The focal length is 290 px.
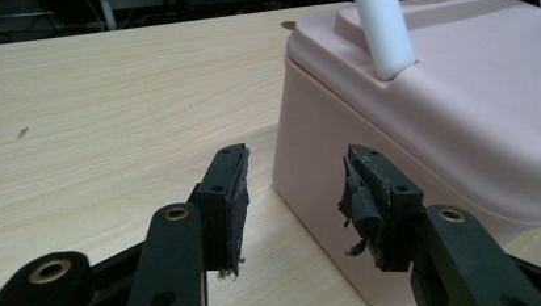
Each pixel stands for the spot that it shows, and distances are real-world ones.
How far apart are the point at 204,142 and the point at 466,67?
0.234 m

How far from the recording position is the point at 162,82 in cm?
37.2

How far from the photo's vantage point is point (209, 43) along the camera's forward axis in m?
0.464

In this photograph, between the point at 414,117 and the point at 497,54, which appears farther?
the point at 497,54

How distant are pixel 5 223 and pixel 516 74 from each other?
0.340 meters

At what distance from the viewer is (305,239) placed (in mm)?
230

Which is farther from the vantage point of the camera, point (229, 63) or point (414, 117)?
point (229, 63)

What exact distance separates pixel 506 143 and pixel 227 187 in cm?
9.8

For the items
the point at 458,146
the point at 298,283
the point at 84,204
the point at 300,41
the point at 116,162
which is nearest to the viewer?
the point at 458,146

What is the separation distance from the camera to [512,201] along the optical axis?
10.1 cm

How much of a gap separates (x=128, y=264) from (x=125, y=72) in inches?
14.79

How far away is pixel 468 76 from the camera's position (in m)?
0.124

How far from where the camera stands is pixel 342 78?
146 mm

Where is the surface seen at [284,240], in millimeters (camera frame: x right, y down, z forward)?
(11, 70, 227)

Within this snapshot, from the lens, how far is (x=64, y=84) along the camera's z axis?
0.346 metres

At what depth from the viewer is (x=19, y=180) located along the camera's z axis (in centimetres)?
24.5

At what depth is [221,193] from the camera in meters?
0.073

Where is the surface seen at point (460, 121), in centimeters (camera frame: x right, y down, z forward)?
(7.3, -1.2, 10.8)

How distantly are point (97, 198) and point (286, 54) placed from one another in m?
0.194

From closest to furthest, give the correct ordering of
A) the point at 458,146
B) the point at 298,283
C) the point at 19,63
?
the point at 458,146, the point at 298,283, the point at 19,63

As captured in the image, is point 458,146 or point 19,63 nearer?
point 458,146

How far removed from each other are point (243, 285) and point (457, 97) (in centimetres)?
17.3

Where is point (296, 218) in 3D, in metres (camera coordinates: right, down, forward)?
(0.022, 0.056, 0.244)
